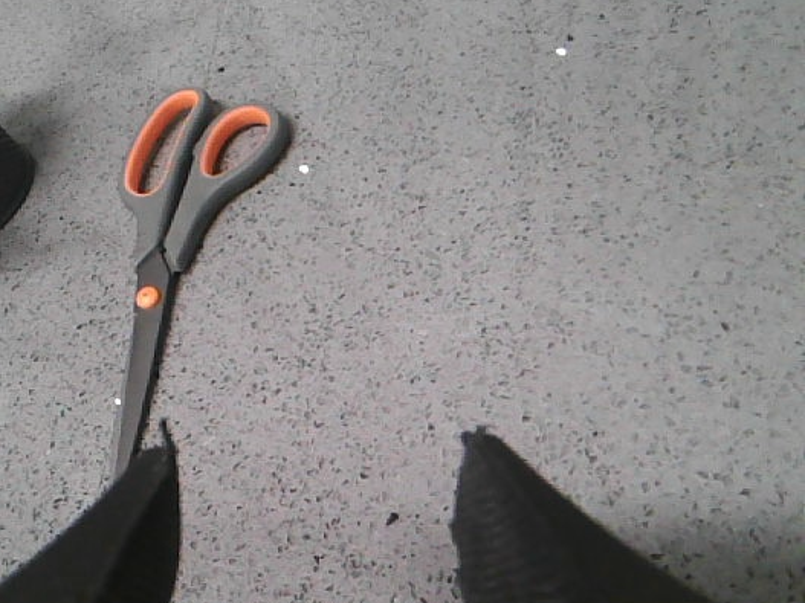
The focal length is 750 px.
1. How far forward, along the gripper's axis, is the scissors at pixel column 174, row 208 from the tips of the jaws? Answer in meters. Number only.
0.23
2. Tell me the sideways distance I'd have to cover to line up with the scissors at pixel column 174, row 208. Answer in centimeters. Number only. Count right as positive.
-6
